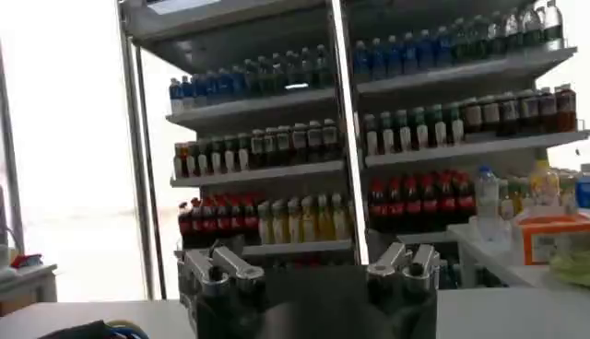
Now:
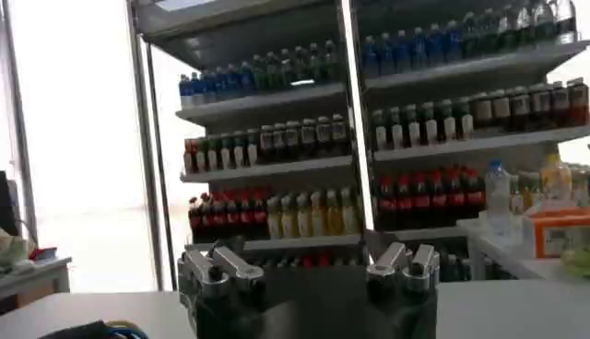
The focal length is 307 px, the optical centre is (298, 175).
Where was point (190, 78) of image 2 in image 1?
[180, 82]
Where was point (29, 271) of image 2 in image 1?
[11, 279]
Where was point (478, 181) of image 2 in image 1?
[469, 186]
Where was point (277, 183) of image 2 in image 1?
[268, 188]
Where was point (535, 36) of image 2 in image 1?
[523, 42]
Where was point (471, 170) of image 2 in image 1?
[462, 175]
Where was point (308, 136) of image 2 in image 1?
[299, 141]
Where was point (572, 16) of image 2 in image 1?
[558, 23]
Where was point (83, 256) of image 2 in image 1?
[70, 262]
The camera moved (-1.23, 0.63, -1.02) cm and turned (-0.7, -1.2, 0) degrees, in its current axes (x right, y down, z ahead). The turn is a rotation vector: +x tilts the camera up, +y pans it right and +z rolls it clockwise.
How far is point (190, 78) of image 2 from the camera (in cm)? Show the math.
Same point in image 1: (180, 82)
Lens distortion: small
Without the rotation = (180, 82) rotated by (0.7, 1.2, 0) degrees = (187, 79)
Parallax in x = 187 - 190 = -3 px, too small to triangulate
Estimated depth ≈ 168.5 cm
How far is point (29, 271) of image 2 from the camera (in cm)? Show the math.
Same point in image 1: (11, 279)
Lens distortion: small
Without the rotation = (11, 279) rotated by (0.7, 1.2, 0) degrees = (24, 273)
Parallax in x = 24 - 29 = -5 px, too small to triangulate
Estimated depth ≈ 114.0 cm
